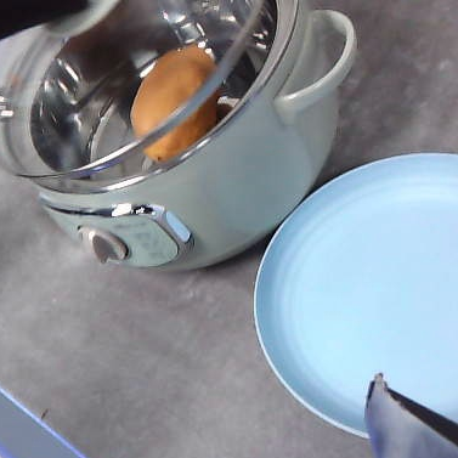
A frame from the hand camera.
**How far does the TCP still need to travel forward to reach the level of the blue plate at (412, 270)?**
24.0 cm

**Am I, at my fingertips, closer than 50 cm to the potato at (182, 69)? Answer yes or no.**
yes

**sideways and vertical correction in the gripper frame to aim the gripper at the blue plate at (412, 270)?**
16.2 cm to the right, 5.1 cm down

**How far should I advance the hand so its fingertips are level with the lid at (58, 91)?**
37.6 cm

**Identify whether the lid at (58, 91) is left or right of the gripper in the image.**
left

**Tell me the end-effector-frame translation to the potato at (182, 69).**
0.5 cm to the right, 7.8 cm up, 33.4 cm forward

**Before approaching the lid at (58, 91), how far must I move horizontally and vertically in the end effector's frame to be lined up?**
9.9 cm to the left, 6.1 cm up

